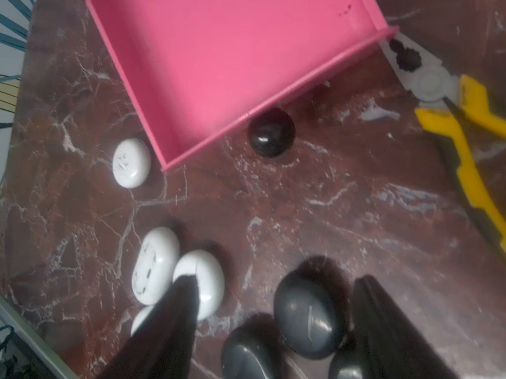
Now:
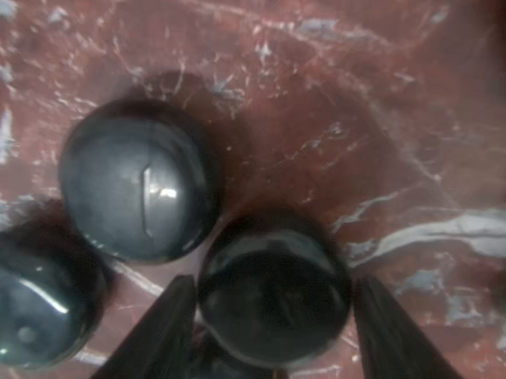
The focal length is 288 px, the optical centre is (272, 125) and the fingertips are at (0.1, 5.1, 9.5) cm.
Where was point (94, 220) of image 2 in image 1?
[286, 327]
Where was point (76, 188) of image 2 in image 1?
[281, 309]
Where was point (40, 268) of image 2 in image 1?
[258, 347]
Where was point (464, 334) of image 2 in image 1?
out of view
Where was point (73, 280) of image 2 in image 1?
[271, 359]
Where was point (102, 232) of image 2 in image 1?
[289, 335]
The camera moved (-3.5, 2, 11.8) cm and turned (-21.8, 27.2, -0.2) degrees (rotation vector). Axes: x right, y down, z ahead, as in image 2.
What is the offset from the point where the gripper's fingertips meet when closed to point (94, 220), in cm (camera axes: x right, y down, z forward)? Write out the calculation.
In image 1: (286, 327)
Lens distortion: small
Corrected for the turn = (286, 327) rotated by (21.8, -27.2, 0.2) degrees = (149, 201)
Disparity in x = 149 - 94 = 55 px
Pixels from centre = 149 - 272 = -123 px
Depth = (focal length * move right - pixels from centre * move ahead) / disparity = (288 * (-3.5) - (-123) * 11.8) / 55 = (-1008 - (-1451.4)) / 55 = 443.4 / 55 = 8.1 cm
Right of the camera: about -5.1 cm
Down from the camera: about 2.5 cm
Offset = (right, down, depth) - fingertips = (-5.1, 2.5, 8.1) - (0.1, 5.1, 9.5) = (-5.2, -2.6, -1.4) cm
Between the fingers? no
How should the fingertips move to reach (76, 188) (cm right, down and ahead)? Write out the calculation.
In image 1: (281, 309)
Lens distortion: small
Corrected for the turn = (281, 309) rotated by (21.8, -27.2, 0.2) degrees = (143, 188)
Disparity in x = 143 - 76 = 67 px
Pixels from centre = 143 - 272 = -129 px
Depth = (focal length * move right - pixels from centre * move ahead) / disparity = (288 * (-3.5) - (-129) * 11.8) / 67 = (-1008 - (-1522.2)) / 67 = 514.2 / 67 = 7.7 cm
Right of the camera = (x - centre x) * depth / focal length = (76 - 272) * 7.7 / 288 = -5.2 cm
Down from the camera = (y - centre y) * depth / focal length = (188 - 125) * 7.7 / 288 = 1.7 cm
Offset = (right, down, depth) - fingertips = (-5.2, 1.7, 7.7) - (0.1, 5.1, 9.5) = (-5.3, -3.4, -1.8) cm
Between the fingers? no
